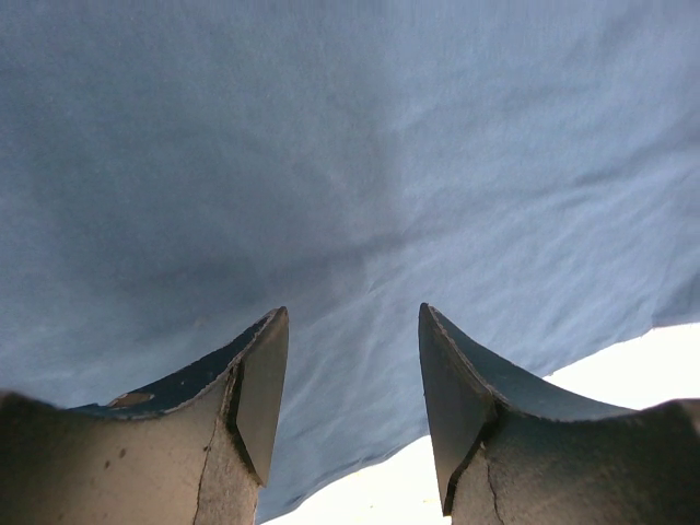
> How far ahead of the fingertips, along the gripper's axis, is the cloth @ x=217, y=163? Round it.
roughly 3 cm
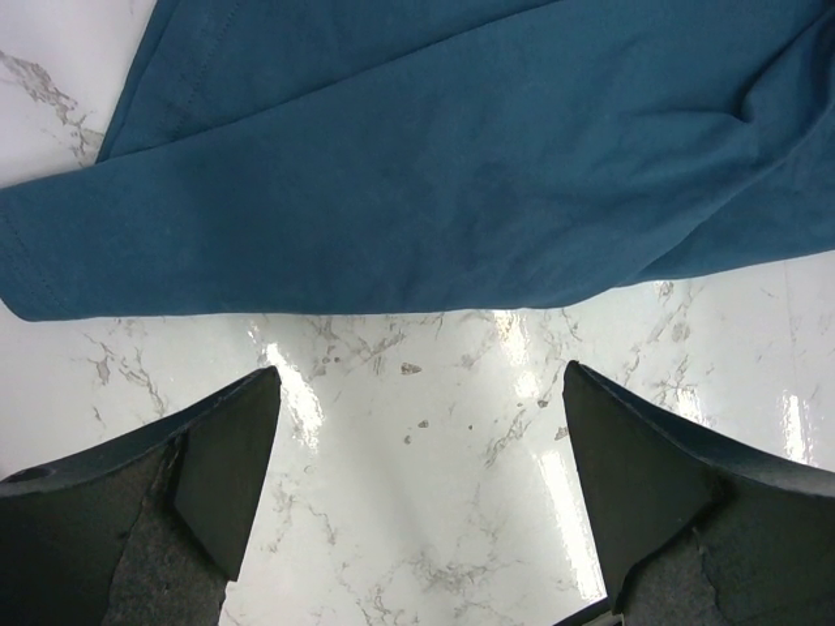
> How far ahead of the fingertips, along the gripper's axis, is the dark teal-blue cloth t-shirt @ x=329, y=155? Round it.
roughly 12 cm
